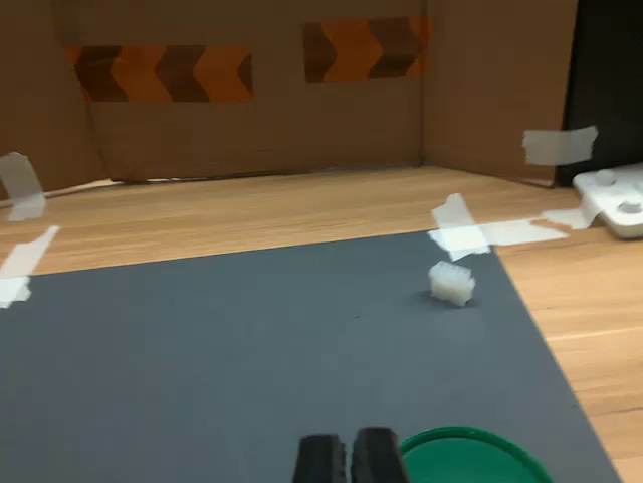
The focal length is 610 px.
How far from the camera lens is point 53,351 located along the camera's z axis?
0.412 m

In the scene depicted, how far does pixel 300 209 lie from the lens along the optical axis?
1.776 ft

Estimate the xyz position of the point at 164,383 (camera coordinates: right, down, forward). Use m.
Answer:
(-0.098, 0.087, 0.378)

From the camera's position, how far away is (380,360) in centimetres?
37.8

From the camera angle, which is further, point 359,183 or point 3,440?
point 359,183

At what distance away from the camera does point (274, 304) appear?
0.433 m

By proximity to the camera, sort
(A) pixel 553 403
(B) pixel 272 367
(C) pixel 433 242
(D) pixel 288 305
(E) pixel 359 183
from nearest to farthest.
(A) pixel 553 403 < (B) pixel 272 367 < (D) pixel 288 305 < (C) pixel 433 242 < (E) pixel 359 183

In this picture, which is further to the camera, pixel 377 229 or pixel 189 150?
pixel 189 150

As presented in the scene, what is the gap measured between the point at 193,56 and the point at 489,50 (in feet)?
0.823

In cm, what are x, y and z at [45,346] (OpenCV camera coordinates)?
(-18.8, 7.0, 41.6)

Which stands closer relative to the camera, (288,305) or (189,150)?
(288,305)

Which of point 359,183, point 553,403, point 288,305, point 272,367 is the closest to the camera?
point 553,403

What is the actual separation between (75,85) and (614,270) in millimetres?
465

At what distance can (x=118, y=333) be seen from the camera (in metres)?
0.421

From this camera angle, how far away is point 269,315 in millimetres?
424

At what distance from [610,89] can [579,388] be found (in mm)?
258

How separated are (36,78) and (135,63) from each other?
0.084 m

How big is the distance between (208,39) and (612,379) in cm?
40.4

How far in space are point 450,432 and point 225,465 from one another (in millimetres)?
120

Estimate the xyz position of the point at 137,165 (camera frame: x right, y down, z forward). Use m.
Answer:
(-0.181, -0.075, 0.596)

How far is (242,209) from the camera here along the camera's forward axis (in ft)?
1.805

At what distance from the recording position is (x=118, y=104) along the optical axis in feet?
1.832

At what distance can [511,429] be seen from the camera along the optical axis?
0.329 m
